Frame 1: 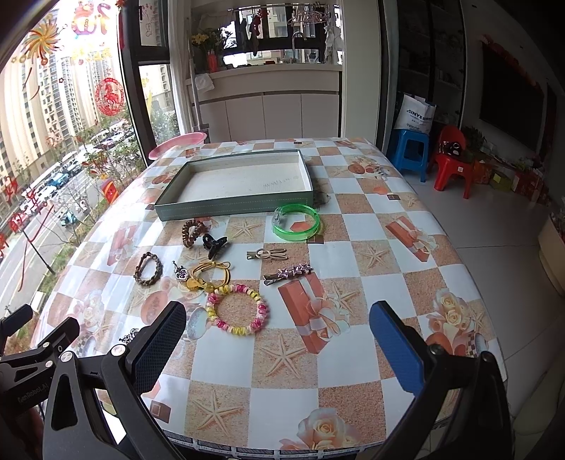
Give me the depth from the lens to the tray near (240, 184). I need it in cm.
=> 44.6 centimetres
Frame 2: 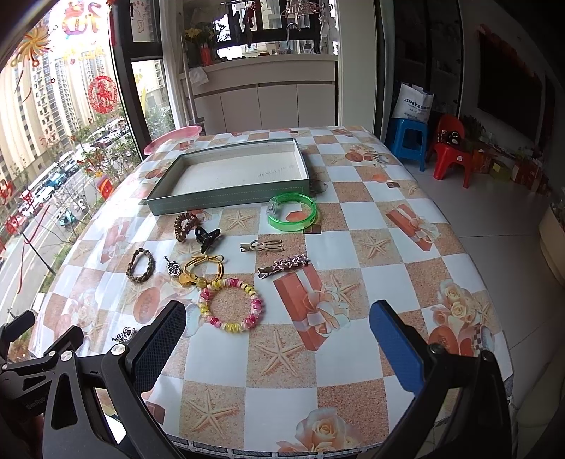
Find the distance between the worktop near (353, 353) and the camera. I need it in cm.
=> 17.9 centimetres
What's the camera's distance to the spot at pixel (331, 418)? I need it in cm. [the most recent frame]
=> 13.7 centimetres
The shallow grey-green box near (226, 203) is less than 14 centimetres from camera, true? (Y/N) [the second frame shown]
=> N
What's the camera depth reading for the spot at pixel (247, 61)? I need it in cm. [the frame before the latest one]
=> 154.2 centimetres
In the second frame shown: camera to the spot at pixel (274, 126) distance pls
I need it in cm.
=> 154.4 centimetres
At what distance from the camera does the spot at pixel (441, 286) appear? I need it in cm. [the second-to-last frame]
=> 22.8 centimetres
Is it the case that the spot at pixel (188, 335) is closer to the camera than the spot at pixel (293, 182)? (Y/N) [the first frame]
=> Y
